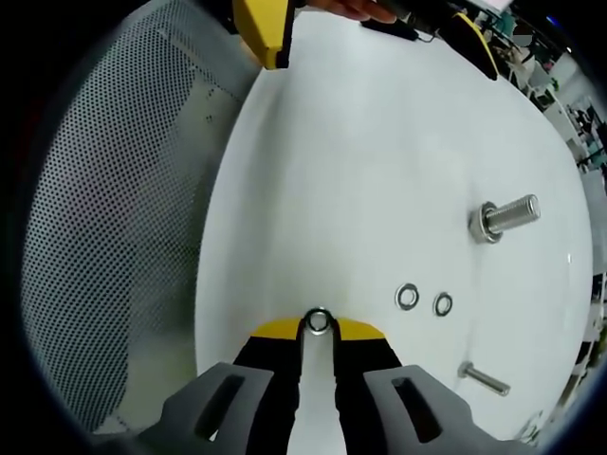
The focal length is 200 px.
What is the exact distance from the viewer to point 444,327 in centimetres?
11.7

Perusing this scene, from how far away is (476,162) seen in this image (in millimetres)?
145

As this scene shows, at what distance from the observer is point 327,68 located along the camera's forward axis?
0.168 meters

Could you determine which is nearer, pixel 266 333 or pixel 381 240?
pixel 266 333

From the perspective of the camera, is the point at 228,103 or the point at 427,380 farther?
the point at 228,103

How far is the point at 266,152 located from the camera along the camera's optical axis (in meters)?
0.146

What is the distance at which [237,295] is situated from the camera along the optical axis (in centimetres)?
12.5

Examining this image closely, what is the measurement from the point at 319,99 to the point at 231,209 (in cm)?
12.6

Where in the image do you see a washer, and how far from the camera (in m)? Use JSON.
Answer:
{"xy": [320, 321], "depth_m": 0.121}

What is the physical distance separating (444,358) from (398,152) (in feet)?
0.574

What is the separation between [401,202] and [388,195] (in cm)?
1.1

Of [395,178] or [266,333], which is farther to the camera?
[395,178]

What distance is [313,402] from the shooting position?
10.9 cm

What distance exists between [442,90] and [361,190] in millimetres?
201

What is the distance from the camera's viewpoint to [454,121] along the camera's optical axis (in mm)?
155

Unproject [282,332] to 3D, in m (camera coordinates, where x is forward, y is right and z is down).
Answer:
(0.092, -0.014, 0.051)

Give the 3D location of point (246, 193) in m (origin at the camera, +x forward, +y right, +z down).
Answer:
(0.139, -0.047, -0.028)

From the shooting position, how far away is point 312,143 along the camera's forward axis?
0.146m
